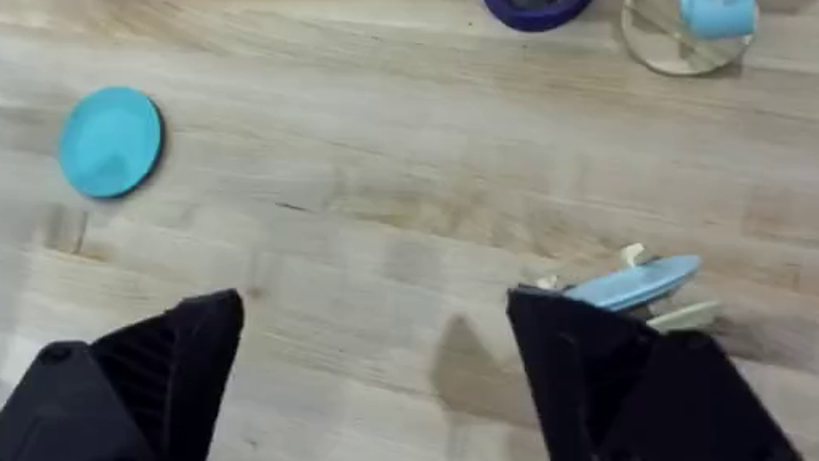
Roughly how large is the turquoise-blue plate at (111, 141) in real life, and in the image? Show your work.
Actual size ≈ 11.4 cm
Edges: (110, 88), (110, 196)
Apparent size = 196 - 88 = 108 px
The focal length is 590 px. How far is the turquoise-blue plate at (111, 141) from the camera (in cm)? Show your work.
Distance from the camera = focal length * actual size / apparent size = 590 * 11.4 / 108 = 62.3 cm
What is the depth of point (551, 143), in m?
0.49
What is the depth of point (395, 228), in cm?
51.0
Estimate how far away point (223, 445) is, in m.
0.52
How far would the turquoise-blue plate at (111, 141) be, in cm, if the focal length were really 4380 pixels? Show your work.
Distance from the camera = focal length * actual size / apparent size = 4380 * 11.4 / 108 = 462.3 cm
